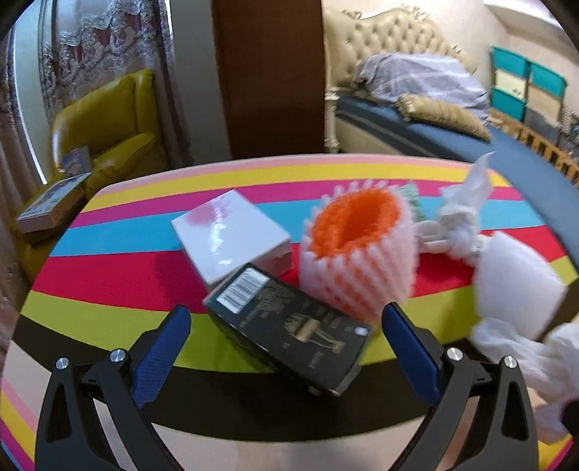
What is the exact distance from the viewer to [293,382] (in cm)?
11.5

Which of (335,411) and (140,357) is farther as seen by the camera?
(335,411)

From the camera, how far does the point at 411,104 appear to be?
97.7 centimetres

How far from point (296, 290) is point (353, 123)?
1.599 m

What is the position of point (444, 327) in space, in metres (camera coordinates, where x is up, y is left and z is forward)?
(-0.068, -0.117, 0.137)

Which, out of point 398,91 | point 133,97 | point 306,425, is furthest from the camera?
point 398,91

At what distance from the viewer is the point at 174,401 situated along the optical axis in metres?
0.110

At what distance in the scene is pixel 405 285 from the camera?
0.121 m

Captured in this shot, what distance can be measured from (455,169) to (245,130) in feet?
1.619

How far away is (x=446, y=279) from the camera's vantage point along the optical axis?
0.168 metres

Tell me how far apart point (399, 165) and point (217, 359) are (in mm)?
349

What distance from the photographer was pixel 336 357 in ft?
0.314

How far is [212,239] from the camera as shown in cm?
16.9

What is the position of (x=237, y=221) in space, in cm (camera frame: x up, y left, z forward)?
(1.1, 4.1, 18.1)

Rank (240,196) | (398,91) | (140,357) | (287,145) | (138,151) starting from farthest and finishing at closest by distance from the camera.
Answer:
(398,91) → (138,151) → (287,145) → (240,196) → (140,357)

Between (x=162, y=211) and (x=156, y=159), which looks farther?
(x=156, y=159)

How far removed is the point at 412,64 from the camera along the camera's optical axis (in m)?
1.094

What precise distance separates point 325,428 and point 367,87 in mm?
1687

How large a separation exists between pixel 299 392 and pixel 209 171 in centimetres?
32.6

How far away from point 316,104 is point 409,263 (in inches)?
22.34

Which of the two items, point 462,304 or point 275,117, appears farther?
point 275,117

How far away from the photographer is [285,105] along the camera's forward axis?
537mm

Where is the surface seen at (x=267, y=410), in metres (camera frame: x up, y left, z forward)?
(-0.103, 0.013, 0.110)
